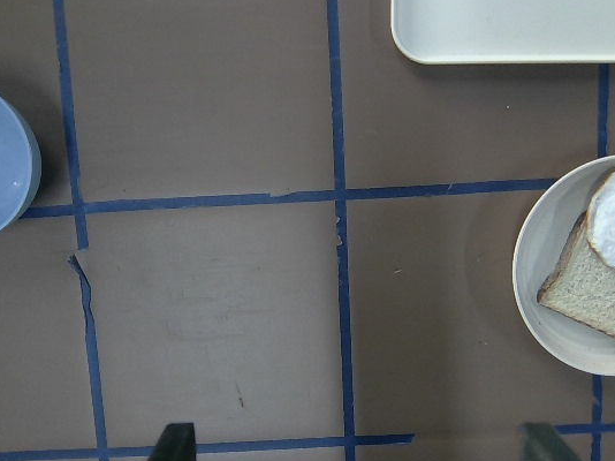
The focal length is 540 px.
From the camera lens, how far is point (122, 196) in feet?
1.616

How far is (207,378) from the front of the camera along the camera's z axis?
52.5 centimetres

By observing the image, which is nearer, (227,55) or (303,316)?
(227,55)

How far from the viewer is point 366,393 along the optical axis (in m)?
0.528

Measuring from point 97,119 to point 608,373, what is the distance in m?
0.509

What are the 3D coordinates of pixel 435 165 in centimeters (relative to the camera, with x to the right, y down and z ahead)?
(11.6, -5.9, 48.5)

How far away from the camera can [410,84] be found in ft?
1.547

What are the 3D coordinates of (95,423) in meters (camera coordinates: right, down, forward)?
(-0.211, 0.192, 0.535)

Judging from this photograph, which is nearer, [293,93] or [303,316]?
[293,93]

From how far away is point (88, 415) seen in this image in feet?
1.749

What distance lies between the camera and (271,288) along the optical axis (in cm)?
50.8

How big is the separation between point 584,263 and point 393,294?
0.174 metres

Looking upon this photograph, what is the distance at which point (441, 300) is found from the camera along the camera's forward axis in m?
0.510

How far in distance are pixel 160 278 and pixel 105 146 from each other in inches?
5.05

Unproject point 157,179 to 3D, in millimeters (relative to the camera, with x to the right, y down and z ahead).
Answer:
(-135, -46, 489)

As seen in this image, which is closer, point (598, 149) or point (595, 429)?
point (598, 149)

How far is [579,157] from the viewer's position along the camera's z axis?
1.587 feet

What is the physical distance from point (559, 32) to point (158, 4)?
0.343 metres

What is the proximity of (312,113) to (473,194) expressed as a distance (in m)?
0.164

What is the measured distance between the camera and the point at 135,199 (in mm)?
493

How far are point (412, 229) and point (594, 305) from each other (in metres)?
0.178
